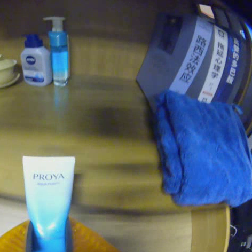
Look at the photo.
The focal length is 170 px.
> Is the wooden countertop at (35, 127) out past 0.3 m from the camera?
no
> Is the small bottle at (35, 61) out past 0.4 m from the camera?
no
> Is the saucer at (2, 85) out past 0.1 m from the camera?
yes
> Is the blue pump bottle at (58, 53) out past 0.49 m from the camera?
no
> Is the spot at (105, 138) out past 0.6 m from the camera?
no
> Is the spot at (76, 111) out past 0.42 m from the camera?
no
